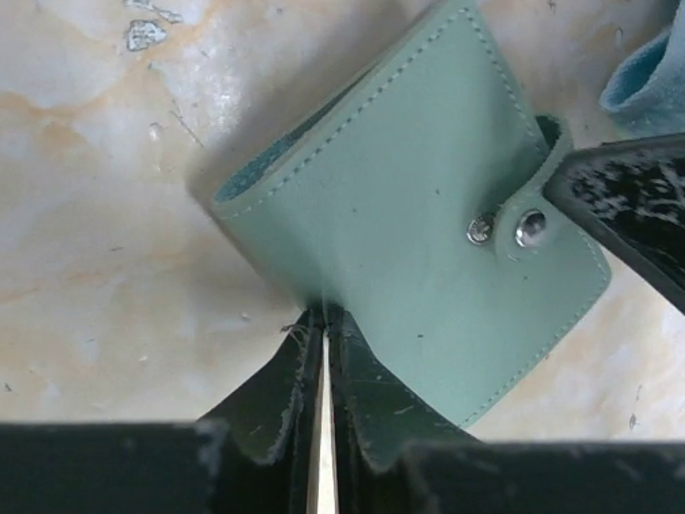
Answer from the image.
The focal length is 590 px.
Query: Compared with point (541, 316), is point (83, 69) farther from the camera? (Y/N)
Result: N
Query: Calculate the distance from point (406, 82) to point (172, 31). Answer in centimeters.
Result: 5.0
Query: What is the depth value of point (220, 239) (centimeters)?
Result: 14.0
